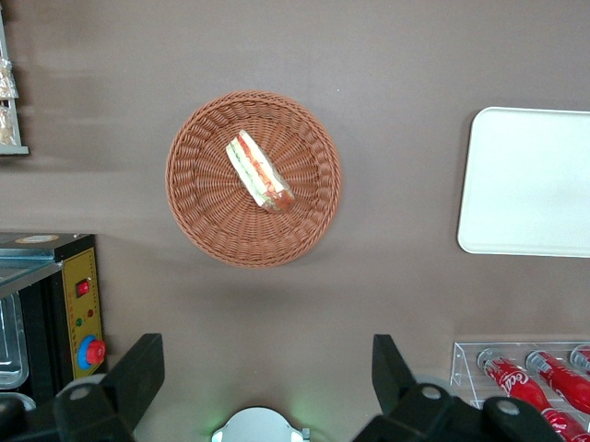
Input: In the actual world, the round reddish-brown basket @ (204, 221) is how far from the red button @ (82, 287) in centimeters? Digits only.
Output: 23.6
Input: How wide must the gripper open to fit around the round reddish-brown basket in centimeters? Digits only.
Output: 29.1
Input: The sandwich and the cream tray: which of them is farther from the lens?
Output: cream tray
